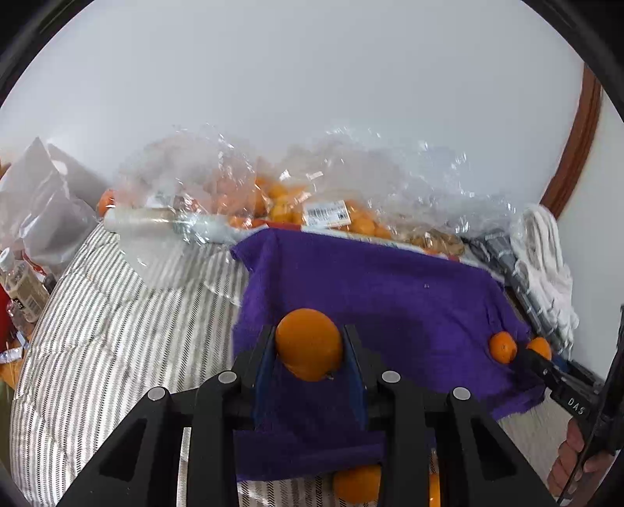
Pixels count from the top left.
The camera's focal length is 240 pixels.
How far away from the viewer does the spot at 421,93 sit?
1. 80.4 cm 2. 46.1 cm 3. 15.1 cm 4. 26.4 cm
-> 4
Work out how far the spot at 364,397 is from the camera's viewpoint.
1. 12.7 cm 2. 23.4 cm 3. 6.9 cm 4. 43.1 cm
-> 3
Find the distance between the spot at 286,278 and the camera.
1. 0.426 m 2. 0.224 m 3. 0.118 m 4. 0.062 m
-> 2
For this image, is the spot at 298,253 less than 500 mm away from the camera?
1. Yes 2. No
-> 1
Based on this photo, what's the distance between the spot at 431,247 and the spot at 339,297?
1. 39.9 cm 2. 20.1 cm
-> 2
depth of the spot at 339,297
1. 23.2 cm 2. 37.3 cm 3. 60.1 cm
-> 1
